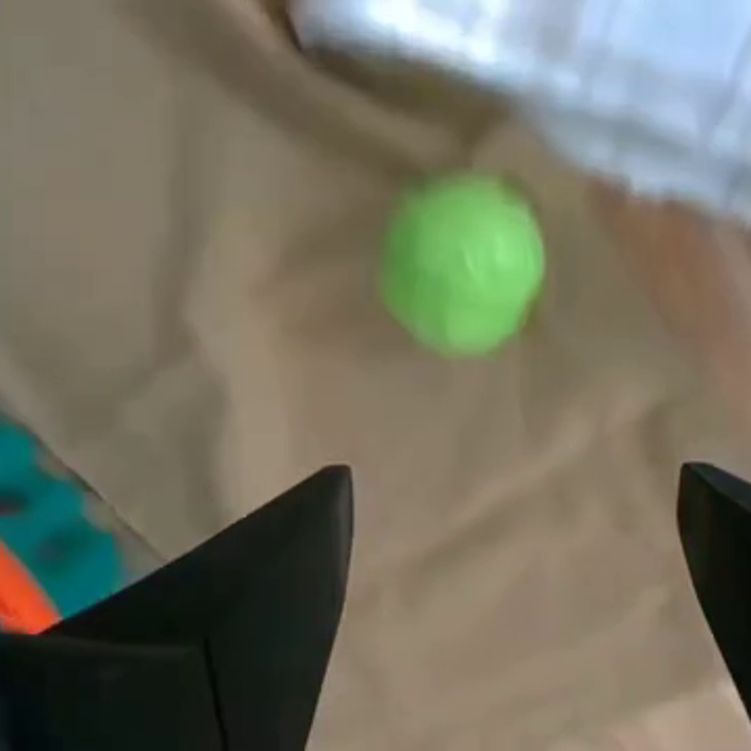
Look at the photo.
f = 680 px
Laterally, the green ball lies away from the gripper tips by 0.009 m left.
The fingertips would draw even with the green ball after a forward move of 0.092 m.
